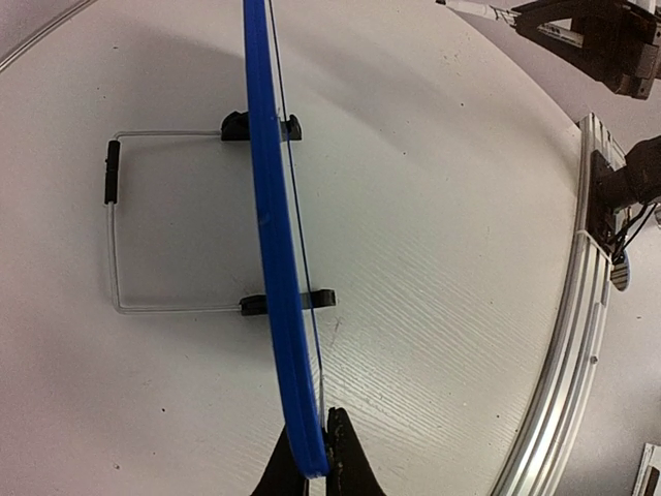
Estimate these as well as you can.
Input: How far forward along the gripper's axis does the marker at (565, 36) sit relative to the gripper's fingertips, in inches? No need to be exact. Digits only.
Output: 7
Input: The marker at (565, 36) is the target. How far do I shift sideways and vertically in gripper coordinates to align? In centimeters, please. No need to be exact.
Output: right: 18 and up: 14
